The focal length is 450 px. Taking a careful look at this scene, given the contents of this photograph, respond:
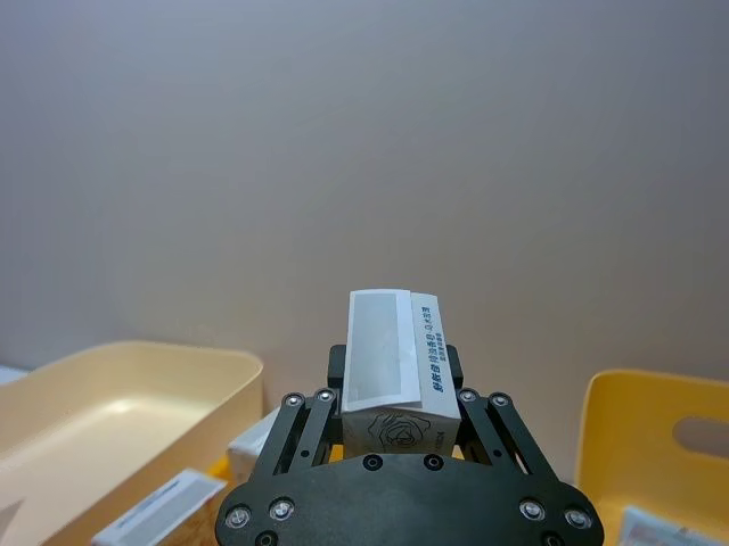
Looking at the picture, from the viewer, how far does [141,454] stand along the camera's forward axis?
1.514 ft

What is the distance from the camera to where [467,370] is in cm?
41.0

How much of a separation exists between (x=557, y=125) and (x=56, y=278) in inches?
26.01

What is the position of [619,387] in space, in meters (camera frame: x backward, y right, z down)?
(-0.345, 0.196, 0.089)

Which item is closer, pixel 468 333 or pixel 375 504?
pixel 375 504

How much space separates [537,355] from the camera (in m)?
0.383

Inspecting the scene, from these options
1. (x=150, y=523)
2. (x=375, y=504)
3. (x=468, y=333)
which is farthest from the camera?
(x=468, y=333)

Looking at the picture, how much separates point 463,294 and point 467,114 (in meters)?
0.152

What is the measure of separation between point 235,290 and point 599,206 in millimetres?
368

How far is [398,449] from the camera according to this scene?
140 millimetres

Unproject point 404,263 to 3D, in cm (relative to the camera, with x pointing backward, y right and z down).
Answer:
(-41.2, 3.5, -0.9)

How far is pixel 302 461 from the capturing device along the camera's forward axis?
127 mm

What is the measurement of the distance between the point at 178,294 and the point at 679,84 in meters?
0.521

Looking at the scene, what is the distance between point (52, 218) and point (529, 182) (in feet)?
1.970

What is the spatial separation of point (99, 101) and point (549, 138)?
1.608 ft

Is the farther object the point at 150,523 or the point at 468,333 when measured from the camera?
the point at 468,333

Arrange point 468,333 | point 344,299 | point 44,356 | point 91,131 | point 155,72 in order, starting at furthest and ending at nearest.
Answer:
point 44,356 > point 91,131 > point 155,72 > point 344,299 > point 468,333

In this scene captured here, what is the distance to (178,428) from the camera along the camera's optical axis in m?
0.504

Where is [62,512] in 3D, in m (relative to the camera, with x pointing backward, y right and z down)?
(-0.385, -0.264, 0.208)

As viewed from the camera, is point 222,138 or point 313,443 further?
point 222,138

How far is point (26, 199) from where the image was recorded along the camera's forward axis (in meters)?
0.607

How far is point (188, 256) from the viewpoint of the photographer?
1.689 feet

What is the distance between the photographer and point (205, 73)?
45.1cm
